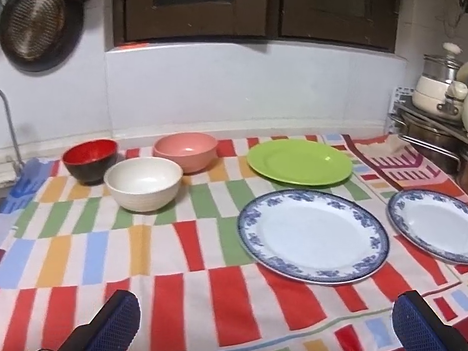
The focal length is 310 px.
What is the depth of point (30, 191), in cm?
51.8
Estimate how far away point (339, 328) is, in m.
0.300
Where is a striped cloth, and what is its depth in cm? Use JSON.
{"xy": [212, 296], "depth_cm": 33.9}
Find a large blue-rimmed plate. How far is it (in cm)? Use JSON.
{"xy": [313, 236], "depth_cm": 44.4}
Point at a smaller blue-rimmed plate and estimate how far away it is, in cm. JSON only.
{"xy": [442, 226], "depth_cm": 48.2}
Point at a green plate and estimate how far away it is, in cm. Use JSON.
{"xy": [300, 162], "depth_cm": 65.7}
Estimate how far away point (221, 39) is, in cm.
62.3
